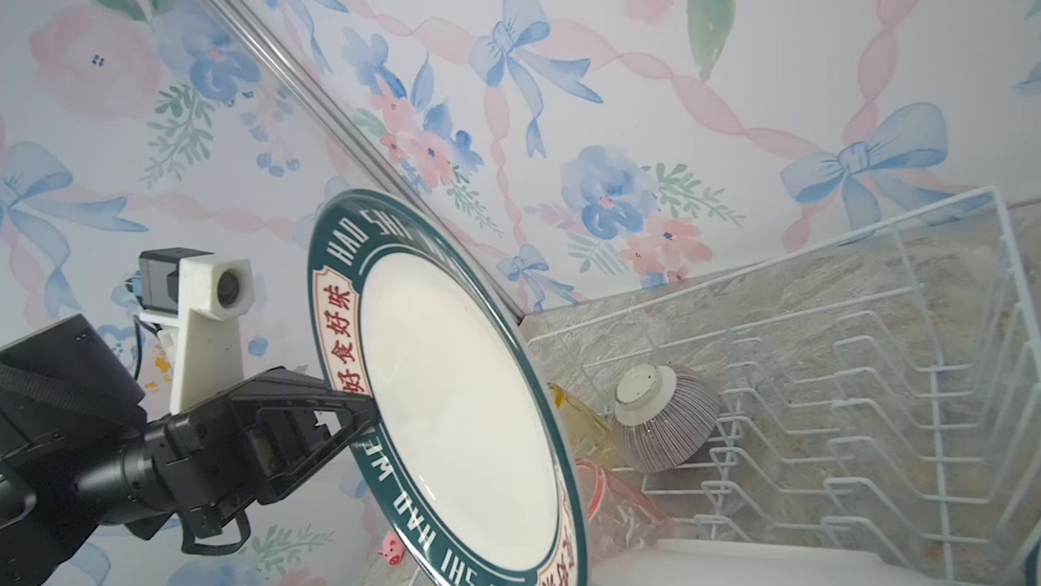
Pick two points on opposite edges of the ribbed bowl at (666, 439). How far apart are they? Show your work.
True span ~ 9.8 cm
Edges: (631, 463), (706, 385)
Span in pixels = sqrt((706 - 631)**2 + (463 - 385)**2) = 108 px
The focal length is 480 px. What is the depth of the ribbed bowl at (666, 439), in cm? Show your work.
Depth = focal length * true span / span in pixels = 480 * 9.8 / 108 = 43.6 cm
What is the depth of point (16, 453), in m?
0.27
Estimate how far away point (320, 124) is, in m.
0.85
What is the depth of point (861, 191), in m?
0.50
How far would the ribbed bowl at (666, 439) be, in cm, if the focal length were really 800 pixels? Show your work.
Depth = focal length * true span / span in pixels = 800 * 9.8 / 108 = 72.6 cm
